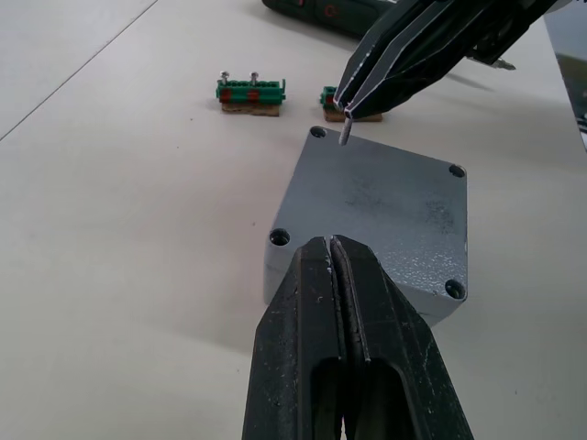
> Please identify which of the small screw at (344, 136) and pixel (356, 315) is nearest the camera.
pixel (356, 315)
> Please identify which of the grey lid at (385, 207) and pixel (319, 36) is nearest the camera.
the grey lid at (385, 207)
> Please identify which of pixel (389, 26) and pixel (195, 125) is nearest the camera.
pixel (389, 26)
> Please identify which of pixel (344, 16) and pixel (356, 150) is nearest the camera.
pixel (356, 150)
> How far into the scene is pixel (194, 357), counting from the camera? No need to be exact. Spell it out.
fifteen centimetres
